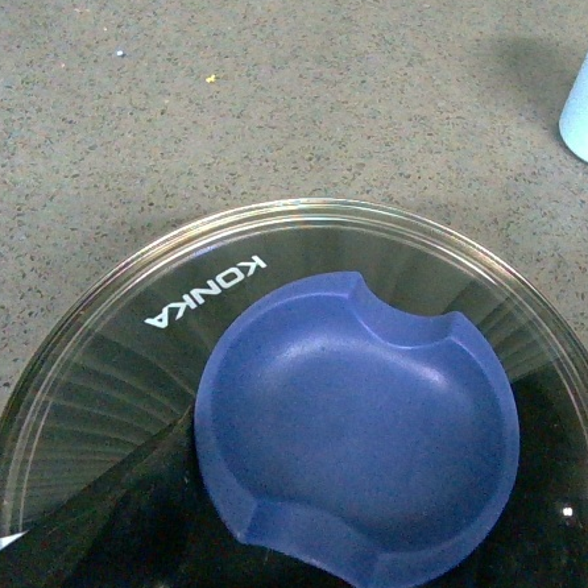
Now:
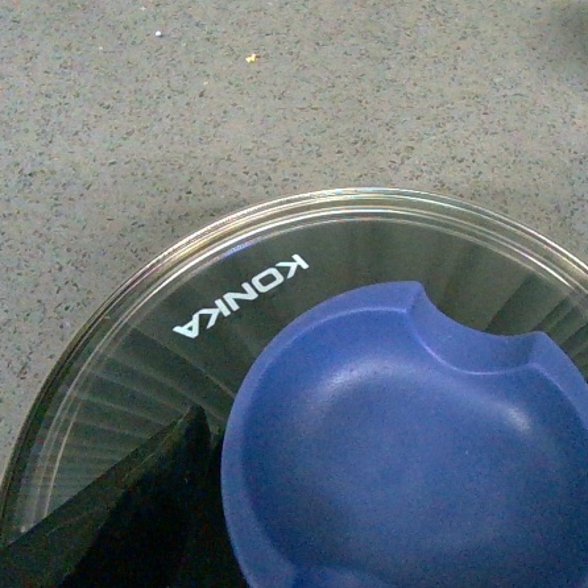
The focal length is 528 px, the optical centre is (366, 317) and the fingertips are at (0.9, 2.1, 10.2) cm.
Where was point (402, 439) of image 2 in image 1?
[345, 401]
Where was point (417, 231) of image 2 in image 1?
[365, 237]
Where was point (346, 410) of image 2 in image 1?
[298, 378]
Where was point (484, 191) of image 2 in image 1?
[429, 205]
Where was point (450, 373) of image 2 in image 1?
[385, 348]
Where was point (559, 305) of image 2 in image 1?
[496, 308]
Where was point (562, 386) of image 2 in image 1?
[475, 356]
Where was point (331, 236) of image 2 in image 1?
[287, 241]
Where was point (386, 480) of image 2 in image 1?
[331, 433]
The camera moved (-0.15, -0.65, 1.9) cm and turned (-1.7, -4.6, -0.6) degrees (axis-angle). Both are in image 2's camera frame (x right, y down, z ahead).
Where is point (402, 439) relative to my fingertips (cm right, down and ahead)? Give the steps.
Same point in image 1: (345, 401)
Lens distortion: small
Corrected for the turn = (345, 401) rotated by (1.7, 4.6, 0.6) degrees = (387, 385)
Disparity in y = 385 − 439 = -54 px
Pixels from centre = 385 − 317 = 68 px
Depth = (focal length × move down − pixels from centre × move ahead) / disparity = (528 × (-0.65) − 68 × 1.9) / (-54) = (-343.2 − 129.2) / (-54) = -472.4 / (-54) = 8.7 cm
Right of the camera = (x − centre x) × depth / focal length = (402 − 366) × 8.7 / 528 = 0.6 cm
Down from the camera = (y − centre y) × depth / focal length = (439 − 317) × 8.7 / 528 = 2.0 cm
From the fingertips = (right, down, depth) − fingertips = (0.6, 2.0, 8.7) − (0.9, 2.1, 10.2) = (-0.3, -0.1, -1.5) cm
Between the fingers? yes
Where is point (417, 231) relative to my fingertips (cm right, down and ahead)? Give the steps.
Same point in image 1: (365, 237)
Lens distortion: small
Corrected for the turn = (365, 237) rotated by (1.7, 4.6, 0.6) degrees = (409, 221)
Disparity in y = 221 − 231 = -10 px
Pixels from centre = 221 − 317 = -96 px
Depth = (focal length × move down − pixels from centre × move ahead) / disparity = (528 × (-0.65) − (-96) × 1.9) / (-10) = (-343.2 − (-182.4)) / (-10) = -160.8 / (-10) = 16.1 cm
Right of the camera = (x − centre x) × depth / focal length = (417 − 366) × 16.1 / 528 = 1.6 cm
Down from the camera = (y − centre y) × depth / focal length = (231 − 317) × 16.1 / 528 = -2.6 cm
From the fingertips = (right, down, depth) − fingertips = (1.6, -2.6, 16.1) − (0.9, 2.1, 10.2) = (0.7, -4.7, 5.9) cm
Between the fingers? no
